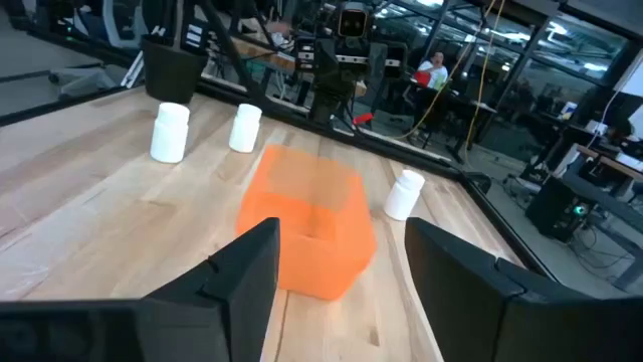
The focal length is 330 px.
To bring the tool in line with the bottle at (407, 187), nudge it right.
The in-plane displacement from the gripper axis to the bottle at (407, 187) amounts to 5 inches to the right and 5 inches down.
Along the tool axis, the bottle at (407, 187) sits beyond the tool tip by 14 inches.
